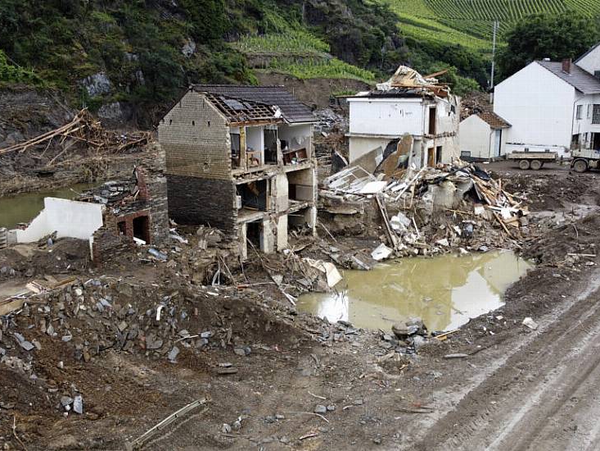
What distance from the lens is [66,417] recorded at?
1061 centimetres

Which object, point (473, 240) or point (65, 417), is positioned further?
point (473, 240)

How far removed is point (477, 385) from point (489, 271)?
11185mm

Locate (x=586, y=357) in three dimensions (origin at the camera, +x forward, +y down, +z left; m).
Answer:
(13.23, 2.85, -6.23)

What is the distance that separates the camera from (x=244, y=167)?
2121cm

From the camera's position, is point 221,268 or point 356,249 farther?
point 356,249

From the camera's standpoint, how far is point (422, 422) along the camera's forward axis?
35.2ft

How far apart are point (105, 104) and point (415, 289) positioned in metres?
28.6

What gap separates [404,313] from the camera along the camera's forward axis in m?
18.8

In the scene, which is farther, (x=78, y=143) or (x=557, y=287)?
(x=78, y=143)

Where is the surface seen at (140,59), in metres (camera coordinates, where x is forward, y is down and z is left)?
(43.72, -11.76, 11.32)

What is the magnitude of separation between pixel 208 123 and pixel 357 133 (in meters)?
12.2

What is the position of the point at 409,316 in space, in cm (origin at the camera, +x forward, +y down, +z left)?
(1857, 275, -333)

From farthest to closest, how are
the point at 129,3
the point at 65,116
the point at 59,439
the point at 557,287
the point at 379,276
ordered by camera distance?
1. the point at 129,3
2. the point at 65,116
3. the point at 379,276
4. the point at 557,287
5. the point at 59,439

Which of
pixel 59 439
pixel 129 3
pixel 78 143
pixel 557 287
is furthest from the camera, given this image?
pixel 129 3

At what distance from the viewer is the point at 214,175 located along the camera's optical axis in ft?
68.9

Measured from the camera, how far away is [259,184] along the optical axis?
2273 centimetres

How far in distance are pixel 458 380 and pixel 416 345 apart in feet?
7.08

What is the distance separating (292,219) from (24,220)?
467 inches

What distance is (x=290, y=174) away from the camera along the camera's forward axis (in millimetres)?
24775

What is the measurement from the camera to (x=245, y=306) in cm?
1466

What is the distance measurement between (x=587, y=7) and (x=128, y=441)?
277 feet

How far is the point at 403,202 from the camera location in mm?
25715
